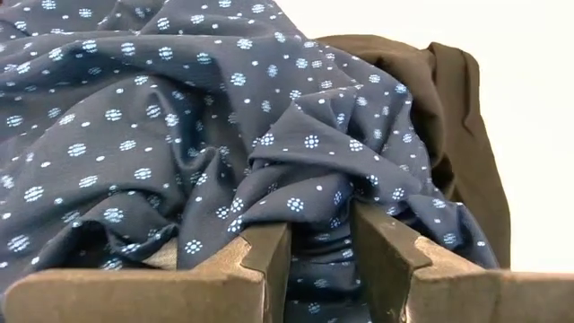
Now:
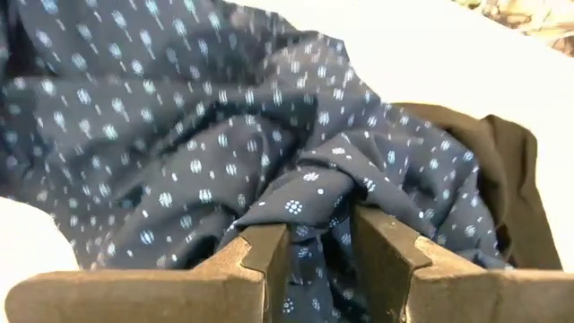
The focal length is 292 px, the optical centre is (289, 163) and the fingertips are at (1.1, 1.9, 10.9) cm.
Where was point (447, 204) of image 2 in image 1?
[379, 143]
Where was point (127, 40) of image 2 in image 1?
out of view
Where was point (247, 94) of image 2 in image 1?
[124, 47]
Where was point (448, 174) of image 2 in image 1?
[380, 111]
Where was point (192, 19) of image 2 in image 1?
out of view
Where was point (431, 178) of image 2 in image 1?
[361, 117]
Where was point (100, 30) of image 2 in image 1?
out of view
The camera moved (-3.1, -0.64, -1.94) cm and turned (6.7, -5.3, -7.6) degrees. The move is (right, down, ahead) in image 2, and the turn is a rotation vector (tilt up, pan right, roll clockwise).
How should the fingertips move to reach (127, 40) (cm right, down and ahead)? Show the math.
In image 1: out of view, so can't triangulate
Depth by eye ~ 16.0 cm
Right of the camera = (x - centre x) * depth / focal length = (127 - 289) * 16.0 / 292 = -8.9 cm
Down from the camera = (y - centre y) * depth / focal length = (40 - 163) * 16.0 / 292 = -6.7 cm
Offset = (right, down, depth) - fingertips = (-8.9, -6.7, 16.0) - (1.1, 1.9, 10.9) = (-10.0, -8.6, 5.1) cm
Between the fingers? no
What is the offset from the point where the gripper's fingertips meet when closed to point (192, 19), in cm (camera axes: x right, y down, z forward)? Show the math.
In image 1: out of view, so can't triangulate
Depth by eye ~ 16.4 cm
Right of the camera = (x - centre x) * depth / focal length = (192 - 289) * 16.4 / 292 = -5.4 cm
Down from the camera = (y - centre y) * depth / focal length = (19 - 163) * 16.4 / 292 = -8.1 cm
Offset = (right, down, depth) - fingertips = (-5.4, -8.1, 16.4) - (1.1, 1.9, 10.9) = (-6.5, -10.0, 5.5) cm
Between the fingers? no
